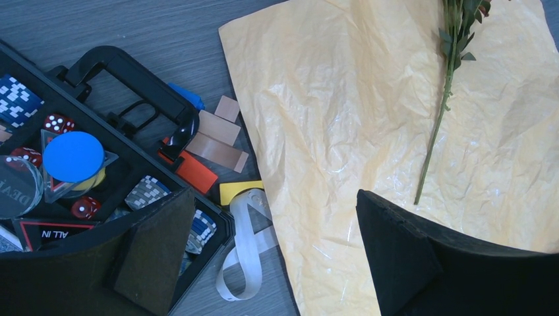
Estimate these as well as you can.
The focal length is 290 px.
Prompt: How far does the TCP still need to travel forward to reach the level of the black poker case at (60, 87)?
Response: 151 millimetres

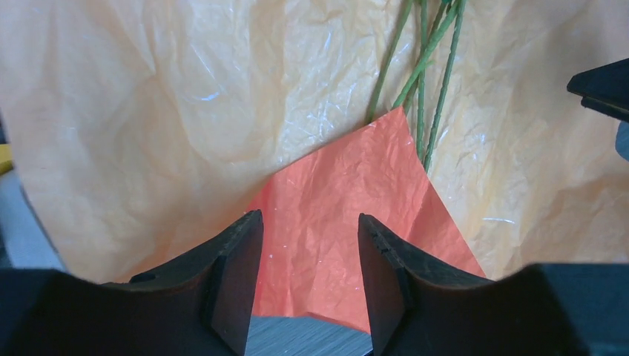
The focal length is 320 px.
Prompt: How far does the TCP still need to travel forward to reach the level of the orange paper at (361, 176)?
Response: 79 millimetres

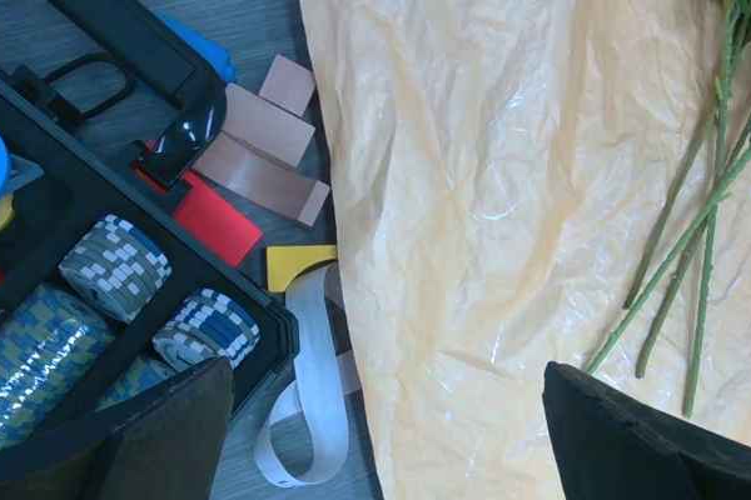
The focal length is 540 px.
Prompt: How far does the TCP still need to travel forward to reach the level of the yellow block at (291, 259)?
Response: 123 millimetres

